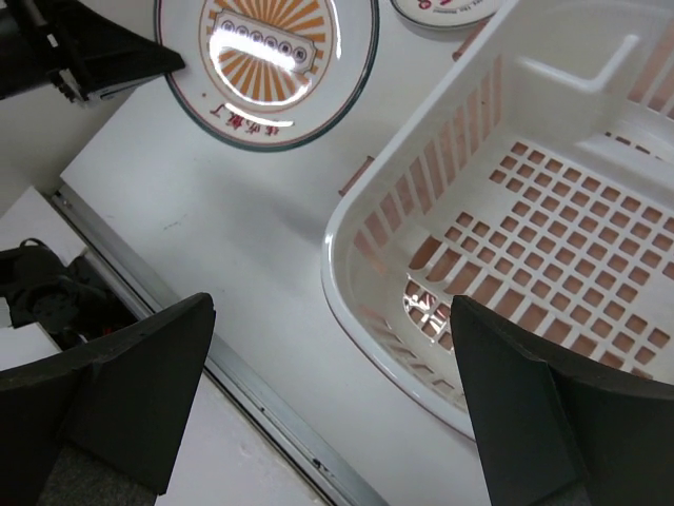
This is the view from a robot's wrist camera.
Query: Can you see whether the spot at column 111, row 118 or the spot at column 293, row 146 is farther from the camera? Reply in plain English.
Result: That would be the spot at column 111, row 118.
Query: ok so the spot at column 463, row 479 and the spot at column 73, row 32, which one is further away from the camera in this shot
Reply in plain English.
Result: The spot at column 463, row 479 is further.
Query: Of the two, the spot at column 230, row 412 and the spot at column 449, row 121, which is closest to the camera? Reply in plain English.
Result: It looks like the spot at column 449, row 121 is nearer.
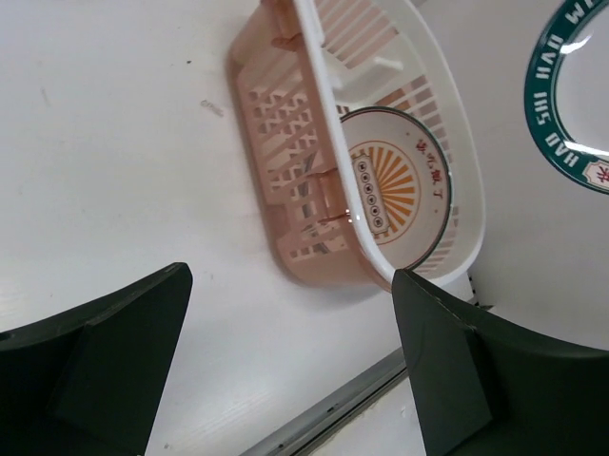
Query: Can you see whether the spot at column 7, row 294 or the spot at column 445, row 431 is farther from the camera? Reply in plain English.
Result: That would be the spot at column 7, row 294.
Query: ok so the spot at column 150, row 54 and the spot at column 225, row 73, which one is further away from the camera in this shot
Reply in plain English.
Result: The spot at column 225, row 73 is further.
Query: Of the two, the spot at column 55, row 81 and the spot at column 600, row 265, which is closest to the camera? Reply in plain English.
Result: It looks like the spot at column 55, row 81 is nearer.
